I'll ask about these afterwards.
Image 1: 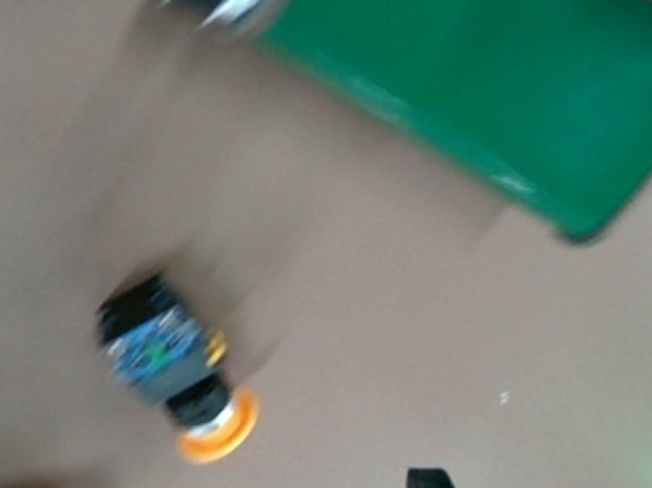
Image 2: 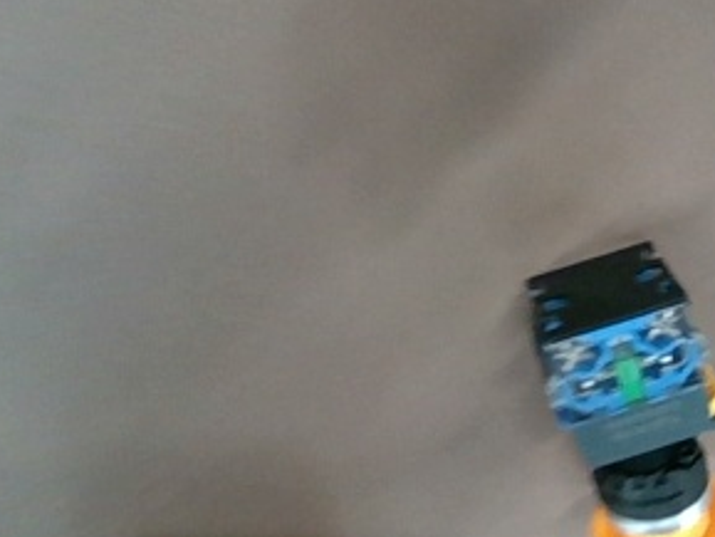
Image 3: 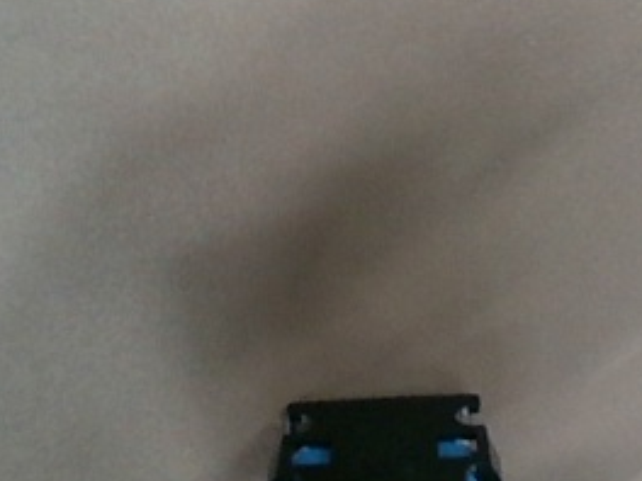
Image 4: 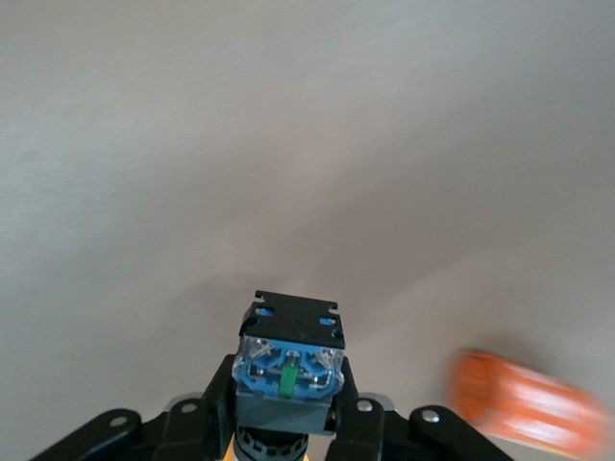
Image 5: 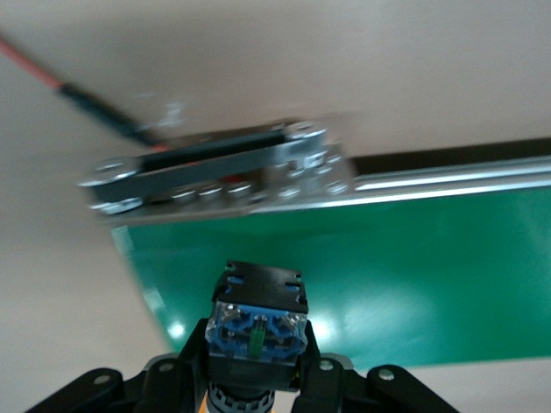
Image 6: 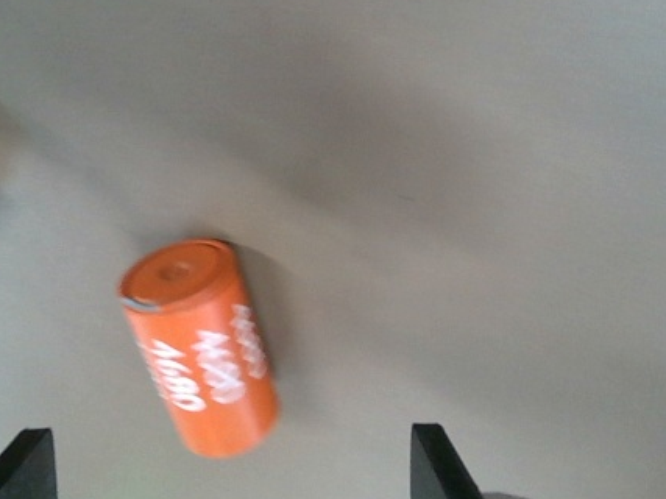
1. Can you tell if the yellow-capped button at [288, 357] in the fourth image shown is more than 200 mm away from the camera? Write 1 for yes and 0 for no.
0
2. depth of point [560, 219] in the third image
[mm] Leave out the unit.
146
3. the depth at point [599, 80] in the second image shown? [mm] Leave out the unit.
204
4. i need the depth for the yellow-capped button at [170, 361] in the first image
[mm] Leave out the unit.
314
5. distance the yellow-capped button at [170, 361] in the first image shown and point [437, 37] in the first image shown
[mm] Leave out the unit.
165
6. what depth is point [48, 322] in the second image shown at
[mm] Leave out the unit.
231
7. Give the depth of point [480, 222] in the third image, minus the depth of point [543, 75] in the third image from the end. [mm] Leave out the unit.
-31
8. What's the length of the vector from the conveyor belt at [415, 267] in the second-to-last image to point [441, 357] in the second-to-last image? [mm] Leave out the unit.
93
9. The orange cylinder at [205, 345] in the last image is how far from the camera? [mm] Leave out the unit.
223
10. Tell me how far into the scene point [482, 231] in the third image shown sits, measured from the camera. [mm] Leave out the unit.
146
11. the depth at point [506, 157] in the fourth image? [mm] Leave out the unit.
189
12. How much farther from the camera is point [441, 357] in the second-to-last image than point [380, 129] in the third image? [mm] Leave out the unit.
100
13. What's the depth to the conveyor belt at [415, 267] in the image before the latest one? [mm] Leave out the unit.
195
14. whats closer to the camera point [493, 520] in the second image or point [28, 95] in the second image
point [28, 95] in the second image
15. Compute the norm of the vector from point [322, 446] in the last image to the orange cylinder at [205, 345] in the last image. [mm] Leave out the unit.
104
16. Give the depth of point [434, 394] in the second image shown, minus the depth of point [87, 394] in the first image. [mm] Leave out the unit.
-100
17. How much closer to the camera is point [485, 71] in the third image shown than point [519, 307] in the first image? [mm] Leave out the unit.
266
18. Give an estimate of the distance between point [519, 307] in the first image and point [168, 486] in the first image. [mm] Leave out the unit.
195
